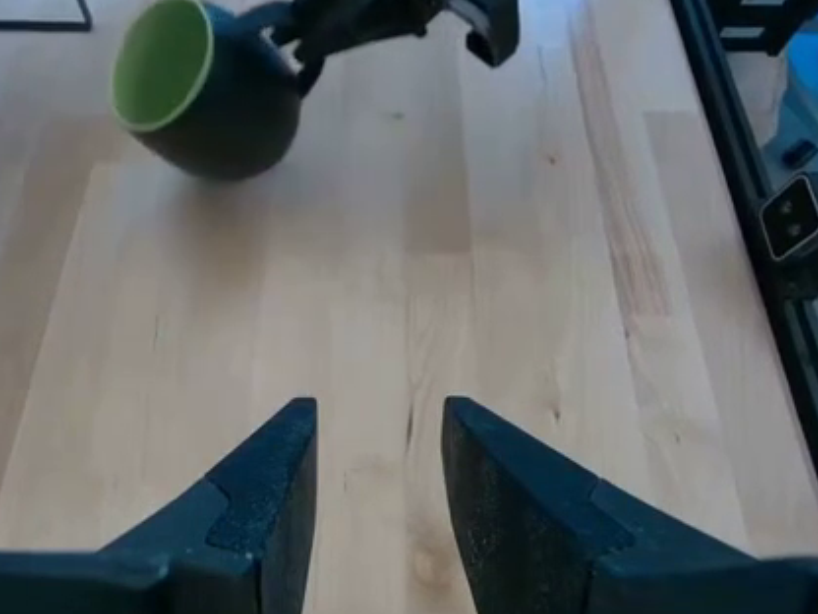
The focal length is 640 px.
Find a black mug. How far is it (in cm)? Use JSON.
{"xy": [209, 89], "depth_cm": 35.1}
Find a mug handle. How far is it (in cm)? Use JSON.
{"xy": [270, 16], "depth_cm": 37.4}
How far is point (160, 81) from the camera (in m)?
0.386
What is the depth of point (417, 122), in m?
0.491
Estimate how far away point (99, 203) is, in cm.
46.4
